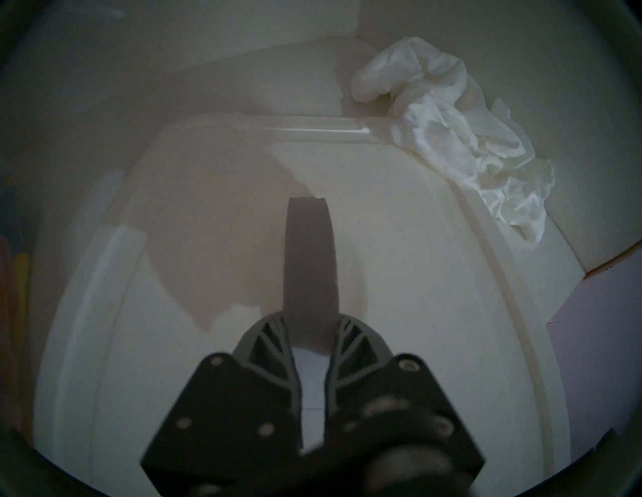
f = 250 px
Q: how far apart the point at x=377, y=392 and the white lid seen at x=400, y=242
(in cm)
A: That's roughly 15.5 cm.
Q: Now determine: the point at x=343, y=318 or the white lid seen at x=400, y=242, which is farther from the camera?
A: the white lid seen at x=400, y=242
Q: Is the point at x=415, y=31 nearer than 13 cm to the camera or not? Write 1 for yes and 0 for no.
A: 0
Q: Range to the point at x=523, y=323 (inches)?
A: Roughly 7.2 in from the viewpoint.
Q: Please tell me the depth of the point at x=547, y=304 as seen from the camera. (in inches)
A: Its depth is about 7.7 in.
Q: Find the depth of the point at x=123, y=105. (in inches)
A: I'd estimate 11.3 in.
